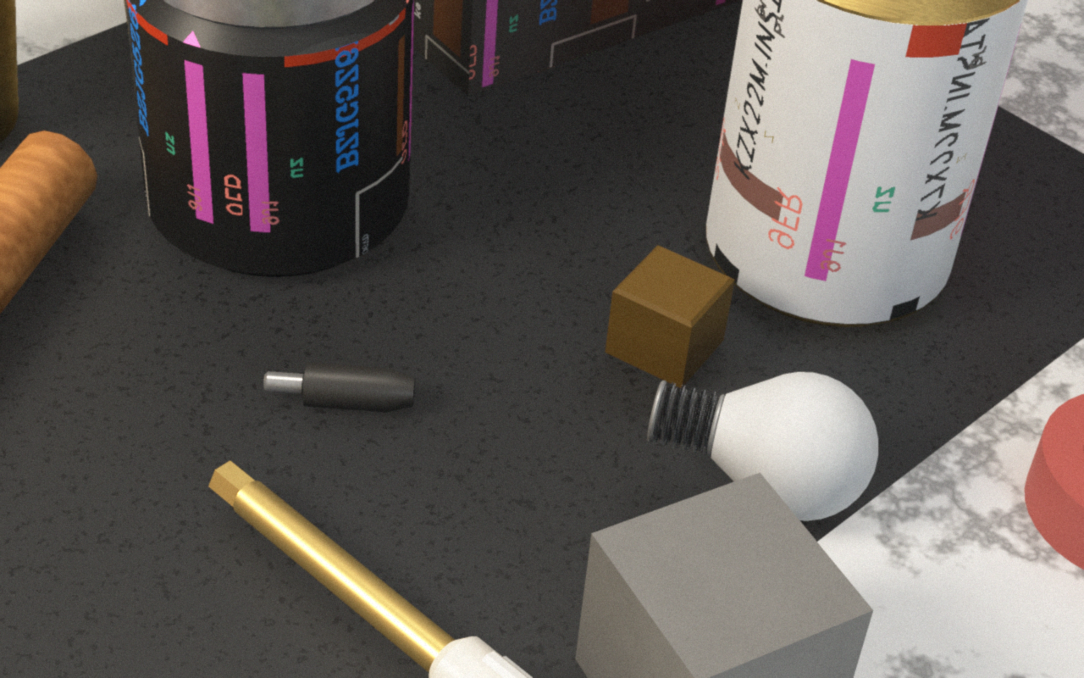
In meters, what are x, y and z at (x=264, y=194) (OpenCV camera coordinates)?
(-0.076, -0.040, 0.501)

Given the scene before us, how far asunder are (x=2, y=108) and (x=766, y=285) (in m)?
0.24

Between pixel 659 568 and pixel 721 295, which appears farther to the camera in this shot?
pixel 721 295

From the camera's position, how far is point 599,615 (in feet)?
1.36

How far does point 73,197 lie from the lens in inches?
20.68

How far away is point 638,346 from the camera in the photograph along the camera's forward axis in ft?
1.65

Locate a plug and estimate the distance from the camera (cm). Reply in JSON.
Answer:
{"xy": [346, 387], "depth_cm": 48.3}

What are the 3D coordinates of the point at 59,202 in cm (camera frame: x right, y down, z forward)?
(-13.7, -3.9, 51.9)

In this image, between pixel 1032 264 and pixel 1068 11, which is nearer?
pixel 1032 264

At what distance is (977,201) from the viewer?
1.899ft

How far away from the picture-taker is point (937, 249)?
0.52 metres

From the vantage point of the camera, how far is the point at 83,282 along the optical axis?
0.52 meters

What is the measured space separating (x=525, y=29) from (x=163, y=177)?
144 millimetres

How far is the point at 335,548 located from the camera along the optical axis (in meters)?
0.44

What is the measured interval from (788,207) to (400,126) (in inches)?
4.38

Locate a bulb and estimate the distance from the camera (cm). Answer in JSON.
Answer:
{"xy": [779, 437], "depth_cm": 44.9}

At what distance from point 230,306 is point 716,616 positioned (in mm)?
193

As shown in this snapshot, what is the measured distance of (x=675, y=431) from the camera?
1.523 feet

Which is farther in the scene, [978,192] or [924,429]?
[978,192]
